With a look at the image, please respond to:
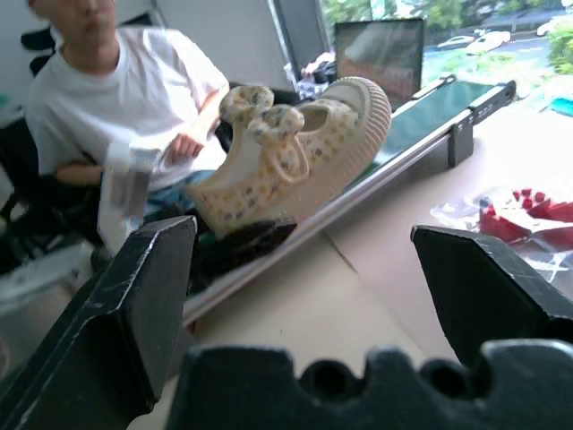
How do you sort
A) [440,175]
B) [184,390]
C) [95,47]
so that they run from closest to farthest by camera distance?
[184,390], [440,175], [95,47]

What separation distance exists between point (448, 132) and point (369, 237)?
187 millimetres

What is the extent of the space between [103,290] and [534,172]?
503mm

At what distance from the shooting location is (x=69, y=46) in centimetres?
82.7

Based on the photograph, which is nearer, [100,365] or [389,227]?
[100,365]

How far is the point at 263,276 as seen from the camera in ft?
1.445

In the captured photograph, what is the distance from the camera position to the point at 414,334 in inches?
12.45

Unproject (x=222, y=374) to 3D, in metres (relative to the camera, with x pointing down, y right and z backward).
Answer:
(0.021, -0.008, -0.047)

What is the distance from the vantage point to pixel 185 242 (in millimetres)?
95

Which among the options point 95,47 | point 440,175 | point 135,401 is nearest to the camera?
point 135,401

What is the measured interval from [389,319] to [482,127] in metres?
0.379

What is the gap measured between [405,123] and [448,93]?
9.7 centimetres

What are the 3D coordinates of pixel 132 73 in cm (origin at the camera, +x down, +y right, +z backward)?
(-36.3, -38.8, -90.4)

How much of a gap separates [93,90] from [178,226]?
37.58 inches

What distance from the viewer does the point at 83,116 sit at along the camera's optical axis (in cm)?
87.8

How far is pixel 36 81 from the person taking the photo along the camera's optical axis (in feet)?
2.822

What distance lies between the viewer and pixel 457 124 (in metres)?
0.466

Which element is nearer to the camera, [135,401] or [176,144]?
[135,401]

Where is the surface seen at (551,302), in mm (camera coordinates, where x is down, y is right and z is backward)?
(15, 46, -61)

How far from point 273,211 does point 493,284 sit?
18.7 centimetres

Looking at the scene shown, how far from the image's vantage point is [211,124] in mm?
1000

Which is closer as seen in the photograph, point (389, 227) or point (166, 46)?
point (389, 227)

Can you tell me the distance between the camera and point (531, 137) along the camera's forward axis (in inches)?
19.22
